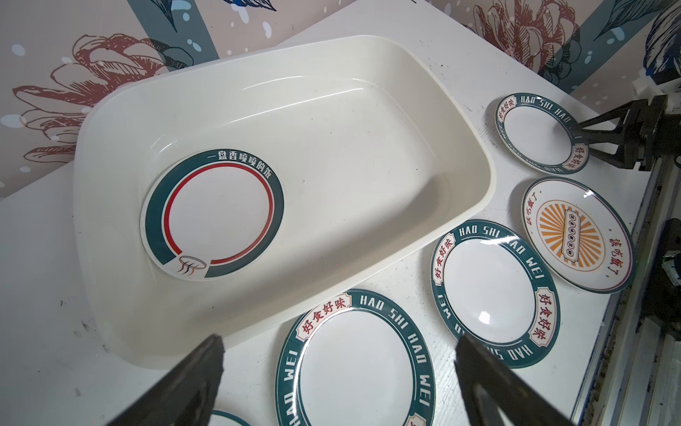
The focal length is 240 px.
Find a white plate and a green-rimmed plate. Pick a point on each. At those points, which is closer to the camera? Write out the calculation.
White plate: at (355, 375), depth ≈ 28.0 cm
Green-rimmed plate: at (495, 293), depth ≈ 33.6 cm
Comparison: 28.0 < 33.6
Closer: white plate
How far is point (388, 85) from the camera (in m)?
0.44
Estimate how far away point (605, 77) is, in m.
0.52
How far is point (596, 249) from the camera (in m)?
0.38
